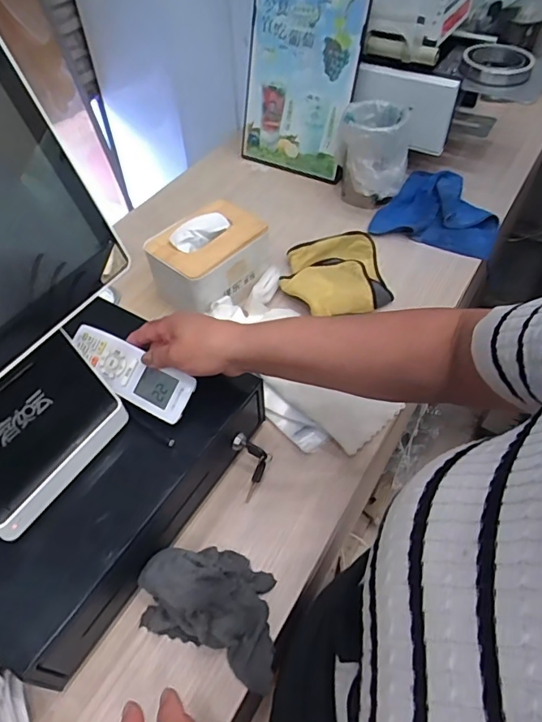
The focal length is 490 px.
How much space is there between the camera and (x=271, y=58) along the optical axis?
0.902 m

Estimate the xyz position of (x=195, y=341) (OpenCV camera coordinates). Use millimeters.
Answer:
(-71, -19, 457)

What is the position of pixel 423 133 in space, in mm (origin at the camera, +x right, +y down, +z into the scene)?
(266, -399, 859)

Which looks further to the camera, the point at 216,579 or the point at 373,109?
the point at 373,109

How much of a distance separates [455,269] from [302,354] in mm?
457

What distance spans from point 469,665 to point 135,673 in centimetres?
34.9

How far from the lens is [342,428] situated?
1.903 ft

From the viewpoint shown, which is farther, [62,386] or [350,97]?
[350,97]

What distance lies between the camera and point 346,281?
2.403 feet

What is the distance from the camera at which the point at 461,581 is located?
0.241 metres

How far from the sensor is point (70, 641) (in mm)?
423

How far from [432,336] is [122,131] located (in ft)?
6.868

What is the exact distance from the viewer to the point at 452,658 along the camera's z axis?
22.6cm

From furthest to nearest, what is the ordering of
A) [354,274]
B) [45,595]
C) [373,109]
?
[373,109], [354,274], [45,595]

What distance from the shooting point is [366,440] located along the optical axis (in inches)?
22.93

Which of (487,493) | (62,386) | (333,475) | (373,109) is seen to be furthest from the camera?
(373,109)

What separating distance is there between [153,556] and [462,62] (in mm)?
892

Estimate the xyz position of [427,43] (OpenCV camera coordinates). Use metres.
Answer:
(0.250, -0.509, 0.786)

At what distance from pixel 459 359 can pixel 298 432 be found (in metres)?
0.229

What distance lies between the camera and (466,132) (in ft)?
3.026

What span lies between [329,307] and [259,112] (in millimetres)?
492

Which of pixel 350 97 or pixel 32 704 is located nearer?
pixel 32 704

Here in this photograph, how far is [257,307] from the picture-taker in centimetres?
72.3
